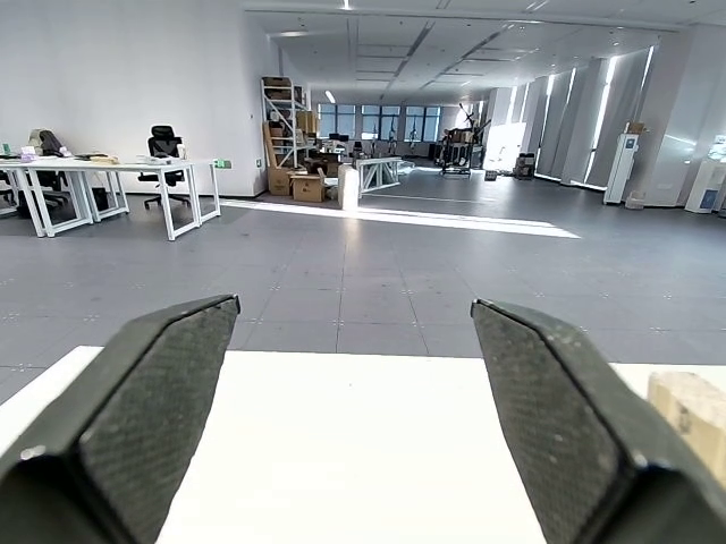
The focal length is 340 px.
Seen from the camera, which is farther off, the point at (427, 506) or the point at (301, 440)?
the point at (301, 440)

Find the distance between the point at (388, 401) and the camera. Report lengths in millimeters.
435 mm

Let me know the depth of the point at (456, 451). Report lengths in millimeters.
371 mm

